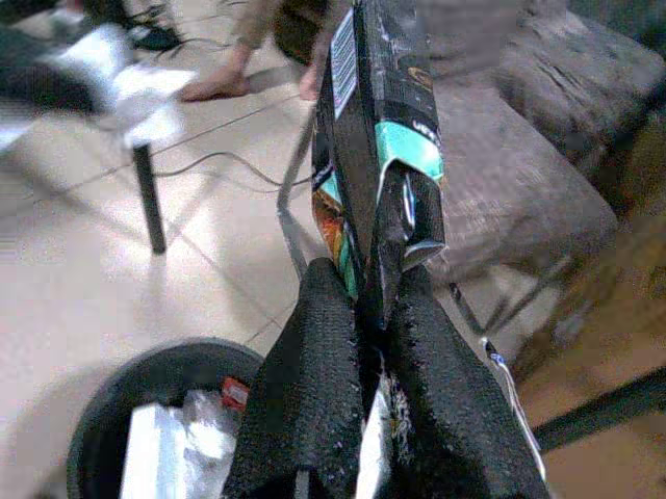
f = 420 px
If you measured from the camera, how much farther would the bin at column 155, row 381 be than the flattened black snack packet at column 376, row 125?
44.8 centimeters
What's the straight distance from the flattened black snack packet at column 376, row 125 over to the bin at column 155, row 381?
54.1 centimeters
Ranking the spot at pixel column 18, row 368 and the spot at pixel column 386, row 401 by distance from the camera, which comes out farther?
the spot at pixel column 18, row 368
Please tell me the depth of the spot at pixel column 145, row 384 as seen from the camera.
51.6 centimeters
From where this photo was taken, how far away is the spot at pixel column 43, row 337?
68.2 centimeters
The spot at pixel column 53, row 200 is how far from the camera?
83.5 centimeters
How far does the spot at pixel column 551, row 204 lie from the point of view of this shot?
55.0 centimeters
